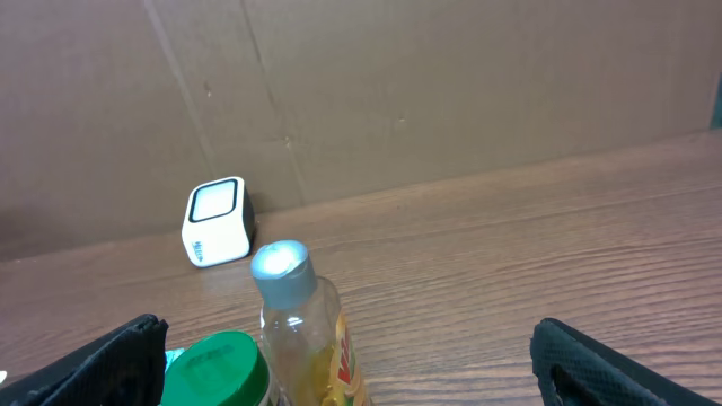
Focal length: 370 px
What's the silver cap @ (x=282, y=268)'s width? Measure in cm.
2.9 cm

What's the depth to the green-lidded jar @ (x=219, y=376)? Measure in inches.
9.2 in

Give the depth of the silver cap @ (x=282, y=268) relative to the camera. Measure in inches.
7.2 in

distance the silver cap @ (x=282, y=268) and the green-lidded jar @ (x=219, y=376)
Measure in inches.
4.2 in

